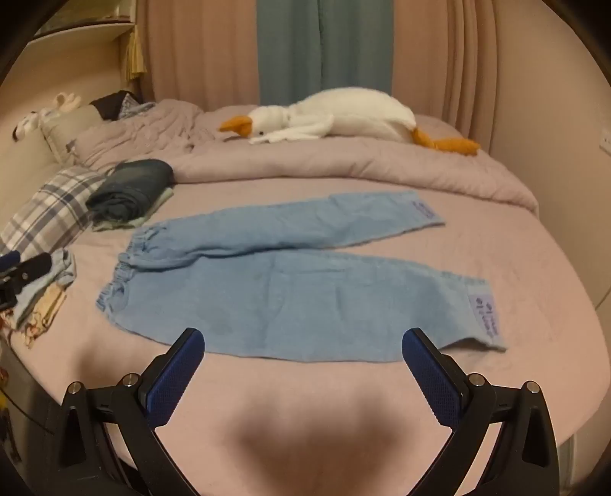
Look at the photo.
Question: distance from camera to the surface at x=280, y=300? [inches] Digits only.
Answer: 12.1

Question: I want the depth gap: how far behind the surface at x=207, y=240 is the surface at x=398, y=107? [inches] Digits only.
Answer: 9.2

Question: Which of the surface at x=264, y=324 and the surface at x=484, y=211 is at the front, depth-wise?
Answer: surface at x=264, y=324

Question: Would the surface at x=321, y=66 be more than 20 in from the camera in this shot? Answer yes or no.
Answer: yes

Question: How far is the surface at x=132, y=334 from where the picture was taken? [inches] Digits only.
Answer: 10.4

